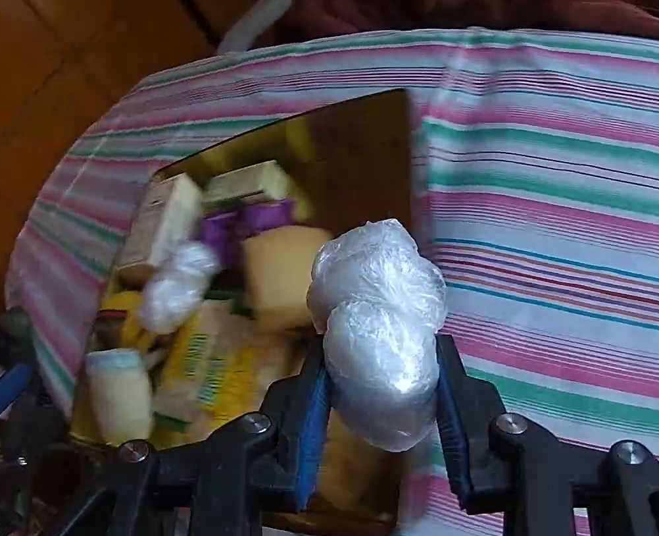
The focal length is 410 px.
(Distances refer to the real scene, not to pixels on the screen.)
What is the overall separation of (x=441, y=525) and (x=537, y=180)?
0.225 m

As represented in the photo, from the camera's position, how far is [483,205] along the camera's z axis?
25.4 centimetres

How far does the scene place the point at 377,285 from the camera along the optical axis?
0.115 m

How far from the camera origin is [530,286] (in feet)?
0.708

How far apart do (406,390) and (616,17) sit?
0.421 meters

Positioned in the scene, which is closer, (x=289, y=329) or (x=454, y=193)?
(x=289, y=329)

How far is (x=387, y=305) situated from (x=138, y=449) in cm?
7.4

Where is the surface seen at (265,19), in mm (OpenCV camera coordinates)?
(-147, -503, 713)

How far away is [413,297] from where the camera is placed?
0.115 meters

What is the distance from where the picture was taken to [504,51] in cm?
32.0

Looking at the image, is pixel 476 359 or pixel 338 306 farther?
pixel 476 359

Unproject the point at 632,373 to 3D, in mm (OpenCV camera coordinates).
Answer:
(159, 60, 167)

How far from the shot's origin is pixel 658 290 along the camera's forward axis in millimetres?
177

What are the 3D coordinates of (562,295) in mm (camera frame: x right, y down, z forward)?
(133, 18, 204)

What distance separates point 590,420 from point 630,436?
0.084ft

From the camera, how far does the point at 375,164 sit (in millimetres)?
314

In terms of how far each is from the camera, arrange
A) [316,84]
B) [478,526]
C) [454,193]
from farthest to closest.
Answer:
[316,84] → [454,193] → [478,526]

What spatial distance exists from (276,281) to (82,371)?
203mm

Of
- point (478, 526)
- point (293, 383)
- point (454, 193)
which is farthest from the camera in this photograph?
point (454, 193)

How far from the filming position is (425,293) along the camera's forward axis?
0.384ft

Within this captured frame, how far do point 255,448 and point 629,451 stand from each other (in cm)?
7.6

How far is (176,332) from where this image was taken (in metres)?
0.296
